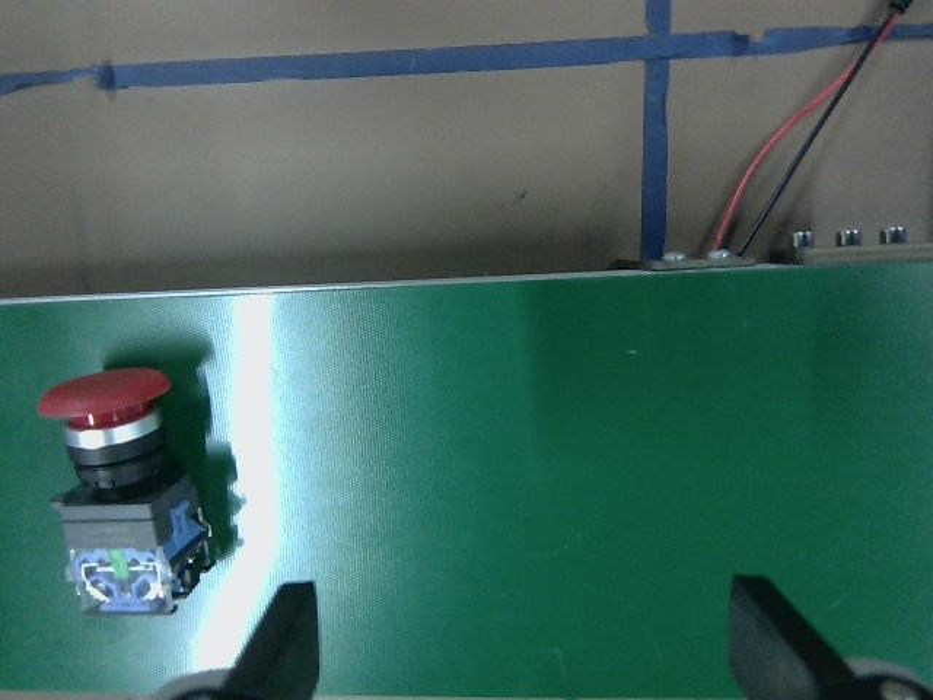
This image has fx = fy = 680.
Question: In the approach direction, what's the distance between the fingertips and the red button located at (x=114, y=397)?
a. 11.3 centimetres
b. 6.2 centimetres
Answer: b

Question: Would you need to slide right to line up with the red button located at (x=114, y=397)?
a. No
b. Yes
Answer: a

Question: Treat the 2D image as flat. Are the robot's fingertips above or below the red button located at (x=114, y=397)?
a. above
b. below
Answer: b

